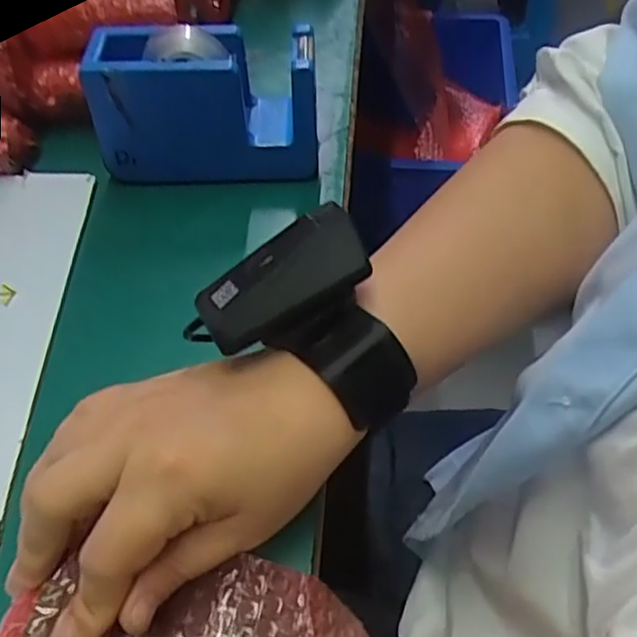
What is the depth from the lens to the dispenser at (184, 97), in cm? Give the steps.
Opposite edges: (85, 100), (316, 100)
Actual size parallel to the image plane ~ 14.0 cm
Size in the image = 316 - 85 = 231 px
Focal length ~ 650 px
Distance from the camera = focal length * actual size / size in the image = 650 * 14.0 / 231 = 39.4 cm
